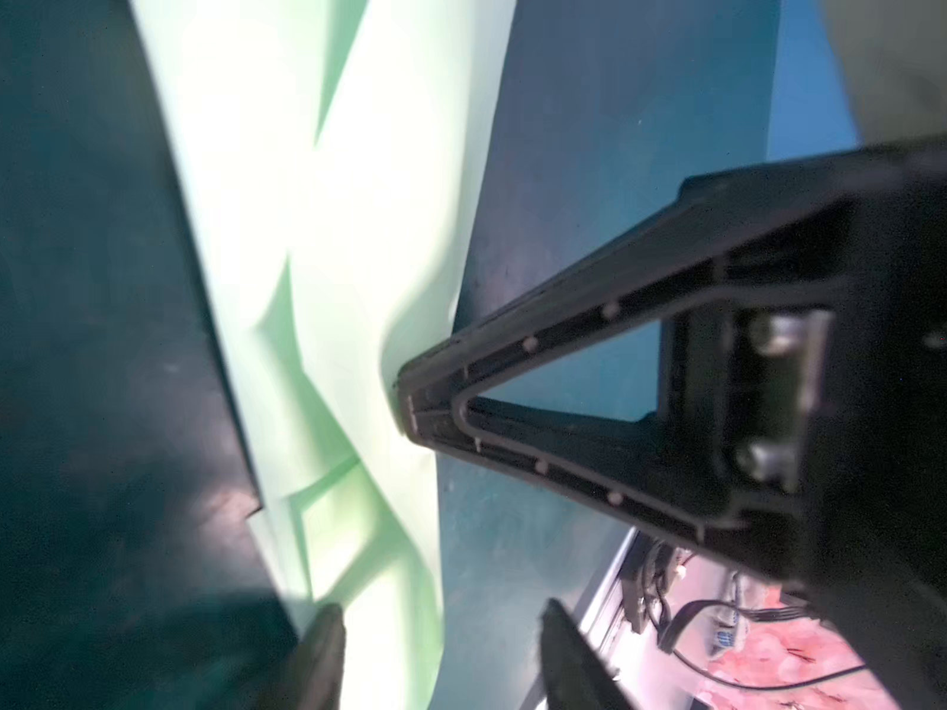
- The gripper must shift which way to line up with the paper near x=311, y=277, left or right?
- Looks like left.
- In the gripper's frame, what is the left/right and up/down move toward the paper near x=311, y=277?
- Go 2.5 centimeters left and 6.8 centimeters up.
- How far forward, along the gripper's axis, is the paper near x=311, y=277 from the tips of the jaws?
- About 1.8 centimeters along the axis.
